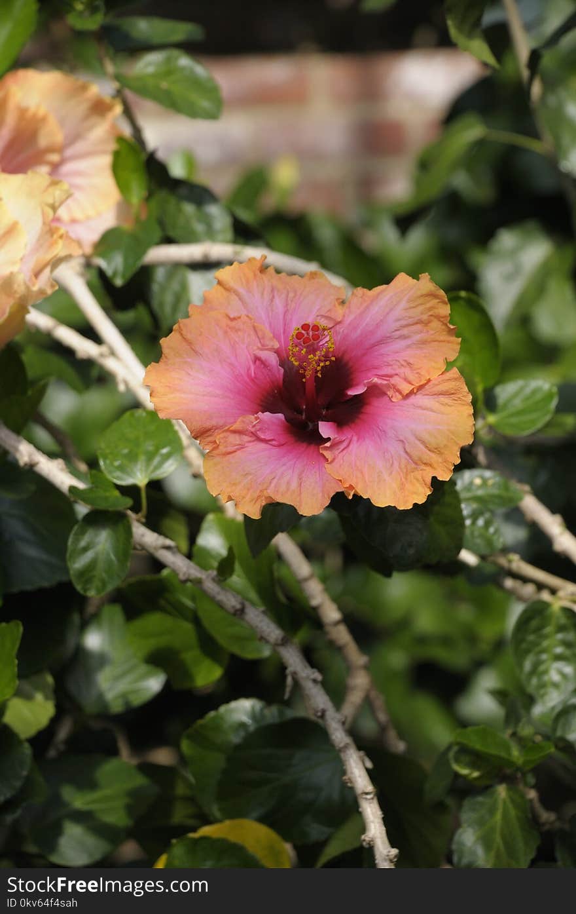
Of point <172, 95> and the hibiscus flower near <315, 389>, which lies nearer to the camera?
The hibiscus flower near <315, 389> is closest.
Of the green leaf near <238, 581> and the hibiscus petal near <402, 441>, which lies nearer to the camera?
The hibiscus petal is closest.
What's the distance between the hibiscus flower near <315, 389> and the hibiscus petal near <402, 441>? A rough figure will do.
Best guess: 59 mm.
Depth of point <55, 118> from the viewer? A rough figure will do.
Approximately 746 mm.
